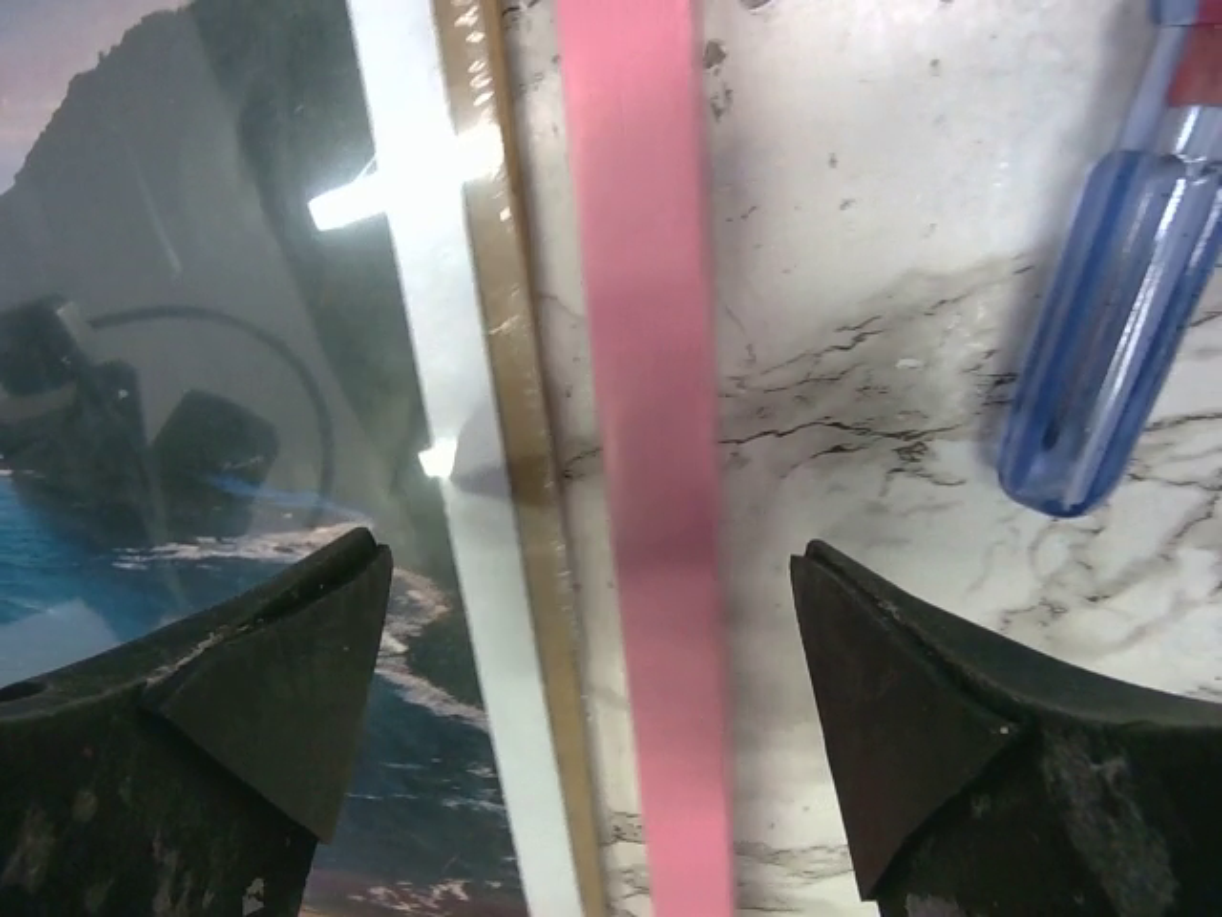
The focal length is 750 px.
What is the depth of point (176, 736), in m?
0.081
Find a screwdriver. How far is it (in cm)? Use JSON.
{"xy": [1138, 256], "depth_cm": 11.0}
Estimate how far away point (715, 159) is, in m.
0.133
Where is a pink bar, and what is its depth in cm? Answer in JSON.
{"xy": [631, 52], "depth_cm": 12.2}
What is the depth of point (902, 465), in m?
0.148
